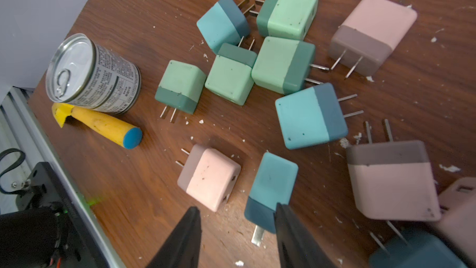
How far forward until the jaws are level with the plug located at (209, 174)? ~2.2 inches
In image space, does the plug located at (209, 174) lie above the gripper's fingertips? yes
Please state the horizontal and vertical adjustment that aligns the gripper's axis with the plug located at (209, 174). left 0.9 inches / down 1.0 inches
